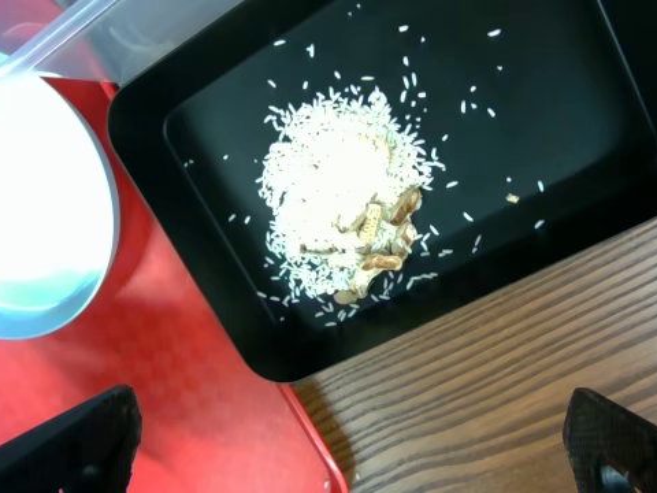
What's the lateral misalignment of the black tray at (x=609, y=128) relative to the jaws, in mm?
139 millimetres right.

how far forward along the tool axis is the black tray relative to the finger tips
(Unit: mm)
Approximately 174 millimetres.

According to the camera on the gripper, do we move up or down to point at the black tray?
Up.

